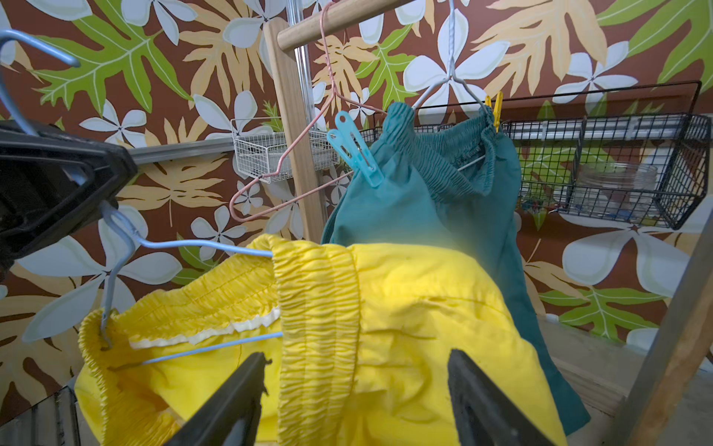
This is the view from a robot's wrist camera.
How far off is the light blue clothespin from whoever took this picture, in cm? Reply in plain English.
It's roughly 18.0 centimetres from the lens.
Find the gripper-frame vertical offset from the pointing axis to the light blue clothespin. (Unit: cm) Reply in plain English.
5.8 centimetres up in the wrist view.
